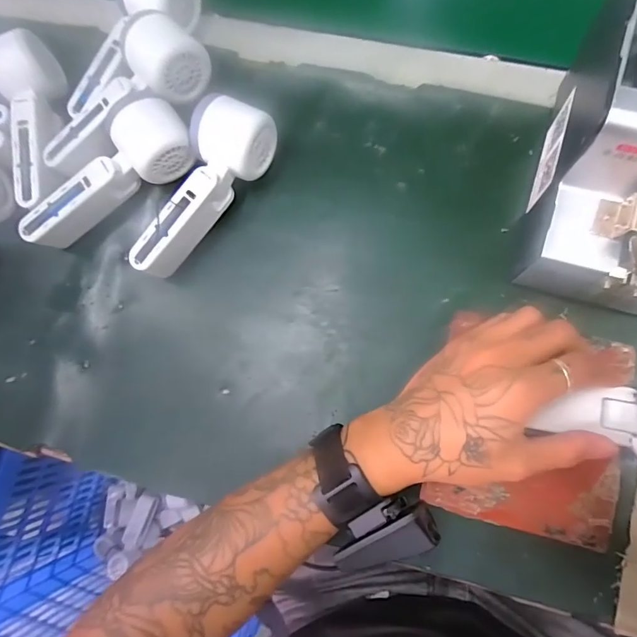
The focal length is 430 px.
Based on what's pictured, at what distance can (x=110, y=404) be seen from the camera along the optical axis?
0.389m

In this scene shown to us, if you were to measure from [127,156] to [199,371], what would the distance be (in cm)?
19.0

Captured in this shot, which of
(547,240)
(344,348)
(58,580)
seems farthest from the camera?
(58,580)

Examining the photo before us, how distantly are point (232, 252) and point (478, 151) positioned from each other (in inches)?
9.42

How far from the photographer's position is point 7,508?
29.78 inches

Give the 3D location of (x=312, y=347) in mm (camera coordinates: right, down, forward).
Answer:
(-4, 25, 372)

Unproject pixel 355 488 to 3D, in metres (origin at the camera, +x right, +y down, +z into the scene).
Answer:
(0.024, 0.106, 0.268)

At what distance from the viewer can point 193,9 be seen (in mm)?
425

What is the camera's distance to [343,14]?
0.581 metres

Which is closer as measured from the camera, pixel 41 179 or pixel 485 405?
pixel 485 405

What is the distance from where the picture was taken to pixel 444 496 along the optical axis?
0.298 metres

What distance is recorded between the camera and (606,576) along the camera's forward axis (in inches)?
11.93

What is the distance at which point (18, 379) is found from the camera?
0.404 meters

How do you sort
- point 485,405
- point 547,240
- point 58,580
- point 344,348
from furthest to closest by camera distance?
point 58,580
point 344,348
point 547,240
point 485,405

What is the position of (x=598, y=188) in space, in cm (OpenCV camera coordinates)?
(18.6, -8.7, 27.1)

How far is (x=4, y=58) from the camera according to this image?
409mm

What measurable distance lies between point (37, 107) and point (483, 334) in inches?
17.03

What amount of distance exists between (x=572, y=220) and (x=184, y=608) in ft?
1.156

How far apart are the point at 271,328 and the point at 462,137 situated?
0.789 feet

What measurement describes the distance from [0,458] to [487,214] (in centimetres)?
81.5

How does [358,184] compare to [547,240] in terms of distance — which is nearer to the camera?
[547,240]

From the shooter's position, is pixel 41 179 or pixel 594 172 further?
pixel 41 179

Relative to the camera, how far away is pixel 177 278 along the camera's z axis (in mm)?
403
